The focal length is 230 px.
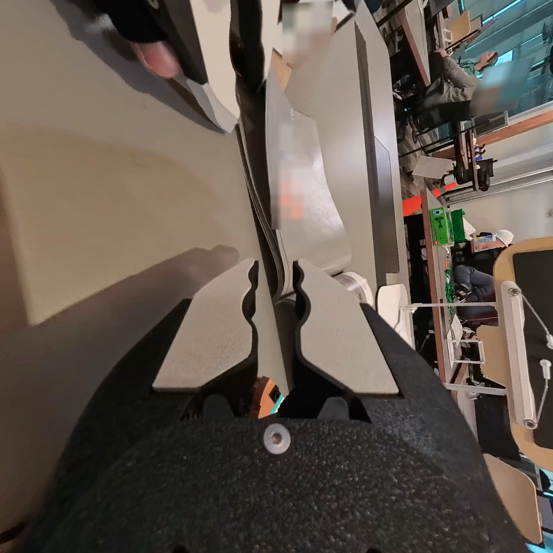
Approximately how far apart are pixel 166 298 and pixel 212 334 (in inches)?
3.00

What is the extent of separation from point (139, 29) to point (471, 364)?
7.821ft

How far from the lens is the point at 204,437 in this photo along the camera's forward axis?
5.0cm

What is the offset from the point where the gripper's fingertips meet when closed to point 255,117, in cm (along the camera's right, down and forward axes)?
(-1.8, -13.2, 6.0)

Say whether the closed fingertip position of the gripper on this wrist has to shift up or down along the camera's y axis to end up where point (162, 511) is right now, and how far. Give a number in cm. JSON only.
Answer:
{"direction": "down", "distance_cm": 4.9}

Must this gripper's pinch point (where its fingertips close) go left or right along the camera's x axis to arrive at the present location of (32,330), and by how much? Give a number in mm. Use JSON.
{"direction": "left", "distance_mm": 104}

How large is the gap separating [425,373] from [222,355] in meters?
0.061

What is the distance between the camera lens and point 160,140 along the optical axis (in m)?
0.145

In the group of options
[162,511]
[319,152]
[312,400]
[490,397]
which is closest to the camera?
[162,511]

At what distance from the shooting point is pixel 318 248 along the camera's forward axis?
0.228 meters

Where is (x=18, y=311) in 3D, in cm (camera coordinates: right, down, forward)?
(-10.8, 1.4, 9.7)

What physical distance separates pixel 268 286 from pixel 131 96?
0.154m

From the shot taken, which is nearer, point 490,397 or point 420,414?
point 420,414

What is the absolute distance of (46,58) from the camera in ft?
0.359

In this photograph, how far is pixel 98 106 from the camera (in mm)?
123

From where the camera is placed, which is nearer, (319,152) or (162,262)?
(162,262)

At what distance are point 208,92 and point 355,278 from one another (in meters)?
0.212

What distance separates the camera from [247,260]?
4.81 inches

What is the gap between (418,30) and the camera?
1721 millimetres

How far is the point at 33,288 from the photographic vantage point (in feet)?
0.330

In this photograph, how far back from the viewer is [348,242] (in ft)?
0.896

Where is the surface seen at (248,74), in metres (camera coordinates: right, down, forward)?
(-0.020, -0.148, 0.170)

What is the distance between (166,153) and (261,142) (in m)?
0.092

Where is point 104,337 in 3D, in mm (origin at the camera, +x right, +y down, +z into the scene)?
(-87, 31, 117)

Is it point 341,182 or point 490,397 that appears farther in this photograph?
point 490,397

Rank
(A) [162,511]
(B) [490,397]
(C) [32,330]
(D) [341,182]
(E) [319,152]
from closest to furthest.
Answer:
1. (A) [162,511]
2. (C) [32,330]
3. (E) [319,152]
4. (D) [341,182]
5. (B) [490,397]

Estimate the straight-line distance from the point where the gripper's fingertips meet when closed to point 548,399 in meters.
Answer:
0.468
